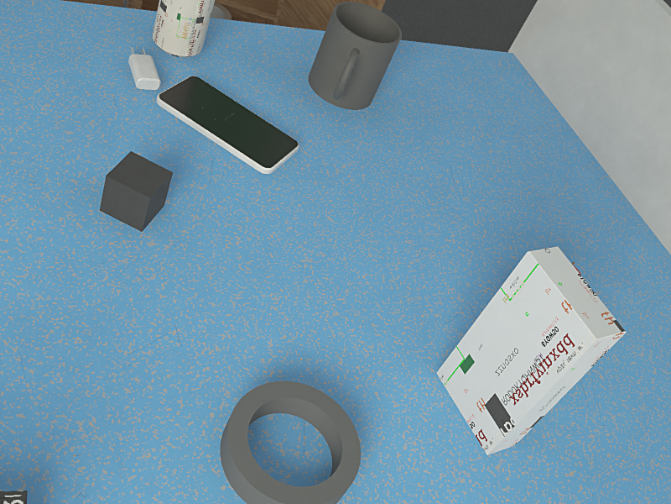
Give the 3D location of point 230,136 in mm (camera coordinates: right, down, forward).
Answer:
(-115, -126, 840)

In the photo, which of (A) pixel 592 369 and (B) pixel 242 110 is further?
(B) pixel 242 110

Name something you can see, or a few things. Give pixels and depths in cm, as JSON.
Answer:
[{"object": "mug", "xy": [354, 57], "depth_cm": 89.5}, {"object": "block", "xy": [135, 191], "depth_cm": 68.4}]

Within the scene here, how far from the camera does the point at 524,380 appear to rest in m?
0.624

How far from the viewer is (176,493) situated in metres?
0.554

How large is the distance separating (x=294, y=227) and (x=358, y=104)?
9.92 inches

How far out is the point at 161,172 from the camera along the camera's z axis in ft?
2.332

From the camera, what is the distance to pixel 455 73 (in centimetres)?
113.3

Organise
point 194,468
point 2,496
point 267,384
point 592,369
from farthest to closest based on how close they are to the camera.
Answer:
point 592,369, point 267,384, point 194,468, point 2,496

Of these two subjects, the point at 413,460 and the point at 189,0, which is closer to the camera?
the point at 413,460

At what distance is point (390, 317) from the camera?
0.748 meters

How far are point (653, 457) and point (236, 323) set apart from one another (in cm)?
41.9

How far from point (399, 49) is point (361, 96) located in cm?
20.1

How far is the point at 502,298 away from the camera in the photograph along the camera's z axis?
63.4cm

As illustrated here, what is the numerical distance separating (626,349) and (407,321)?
0.263 metres

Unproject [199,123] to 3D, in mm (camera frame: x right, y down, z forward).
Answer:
(-148, -139, 836)

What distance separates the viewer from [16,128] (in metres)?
0.749

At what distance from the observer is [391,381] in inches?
27.29
